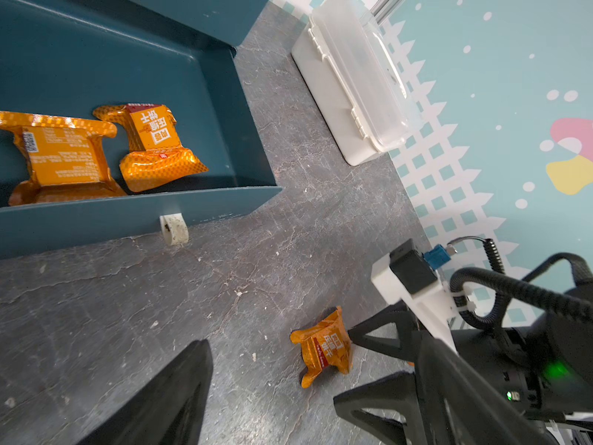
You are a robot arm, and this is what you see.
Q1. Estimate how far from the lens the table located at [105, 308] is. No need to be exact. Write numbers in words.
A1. eighteen centimetres

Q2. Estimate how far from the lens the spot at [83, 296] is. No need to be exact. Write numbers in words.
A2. eighteen centimetres

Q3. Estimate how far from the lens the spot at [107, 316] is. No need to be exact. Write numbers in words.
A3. eighteen centimetres

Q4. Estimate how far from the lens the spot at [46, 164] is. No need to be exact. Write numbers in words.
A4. seventeen centimetres

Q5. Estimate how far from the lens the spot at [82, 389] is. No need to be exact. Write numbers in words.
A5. sixteen centimetres

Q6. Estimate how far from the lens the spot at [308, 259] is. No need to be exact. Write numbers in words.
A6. thirty-two centimetres

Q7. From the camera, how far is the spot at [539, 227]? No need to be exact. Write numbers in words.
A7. fifty-one centimetres

